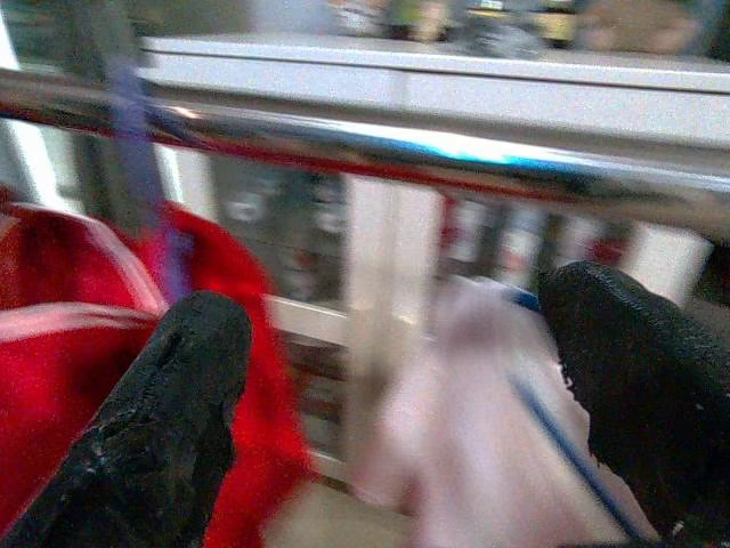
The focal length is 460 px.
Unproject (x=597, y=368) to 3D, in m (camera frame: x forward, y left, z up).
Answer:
(0.084, -0.042, -0.018)

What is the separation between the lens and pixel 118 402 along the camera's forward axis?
2.53 inches

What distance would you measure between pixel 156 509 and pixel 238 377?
0.103 feet

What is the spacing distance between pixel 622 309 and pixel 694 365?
16 mm

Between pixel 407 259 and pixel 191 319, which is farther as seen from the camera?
pixel 407 259

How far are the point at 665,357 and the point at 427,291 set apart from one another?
589 millimetres

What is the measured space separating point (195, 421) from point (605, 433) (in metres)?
0.070

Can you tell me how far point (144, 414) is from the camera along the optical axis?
6.2cm

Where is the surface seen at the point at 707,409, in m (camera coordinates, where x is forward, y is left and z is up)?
(0.061, -0.045, -0.019)

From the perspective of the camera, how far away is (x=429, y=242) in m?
0.616

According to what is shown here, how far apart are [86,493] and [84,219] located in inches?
8.31

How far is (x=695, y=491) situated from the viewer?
63mm

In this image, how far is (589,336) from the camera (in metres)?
0.087

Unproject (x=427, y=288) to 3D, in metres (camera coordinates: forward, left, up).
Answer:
(0.653, -0.087, -0.028)

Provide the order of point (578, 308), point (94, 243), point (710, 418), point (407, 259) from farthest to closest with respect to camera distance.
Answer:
point (407, 259), point (94, 243), point (578, 308), point (710, 418)

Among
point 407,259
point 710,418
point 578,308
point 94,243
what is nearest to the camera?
point 710,418

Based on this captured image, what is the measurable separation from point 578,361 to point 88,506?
0.084 m

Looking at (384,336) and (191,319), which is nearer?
(191,319)

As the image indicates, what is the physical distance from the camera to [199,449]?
70mm

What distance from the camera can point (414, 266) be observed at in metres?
0.639

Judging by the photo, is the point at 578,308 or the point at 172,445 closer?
the point at 172,445

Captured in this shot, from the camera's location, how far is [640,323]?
2.86 inches

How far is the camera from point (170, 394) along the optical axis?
0.065 metres
